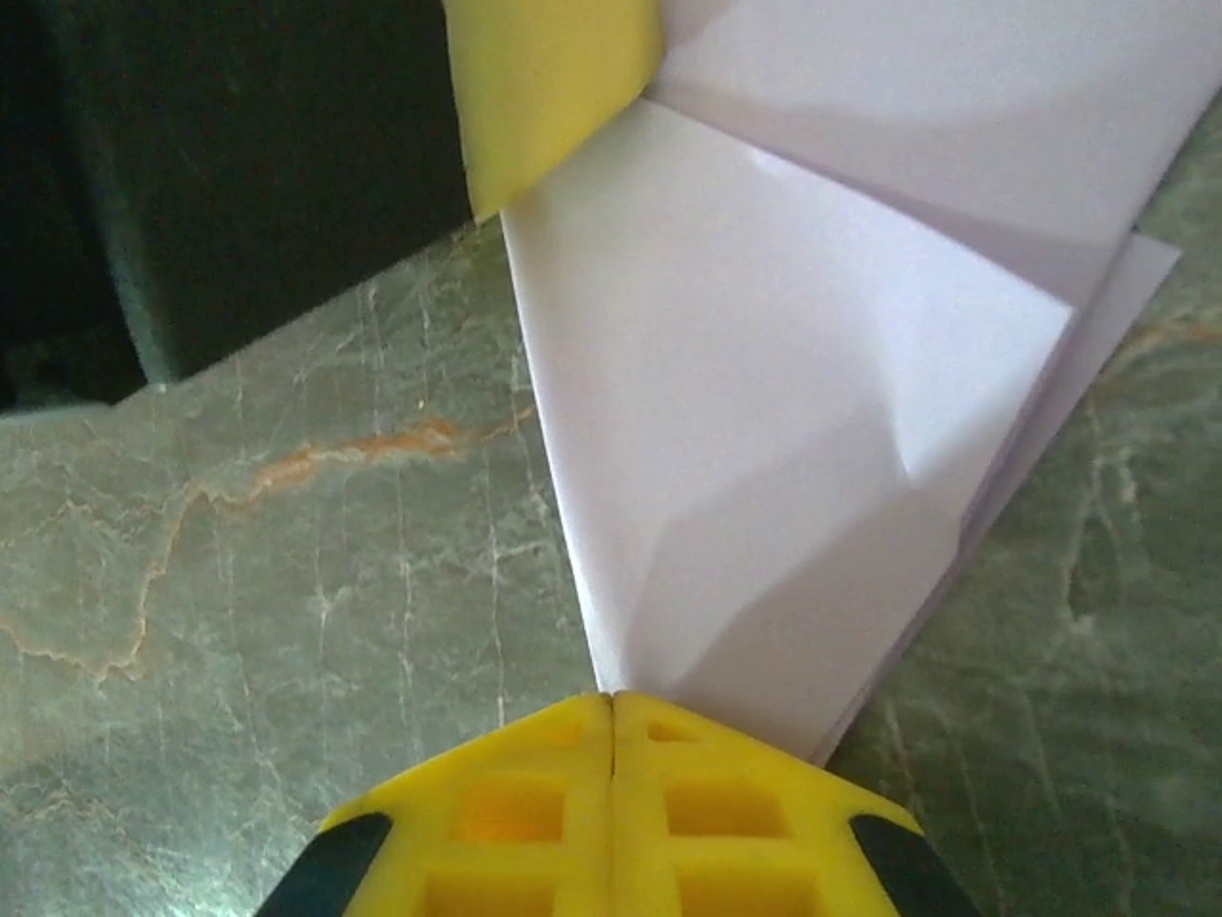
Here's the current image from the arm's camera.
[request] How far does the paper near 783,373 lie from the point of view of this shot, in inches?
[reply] Its depth is about 3.4 in.
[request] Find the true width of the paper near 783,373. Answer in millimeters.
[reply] The paper near 783,373: about 62 mm.
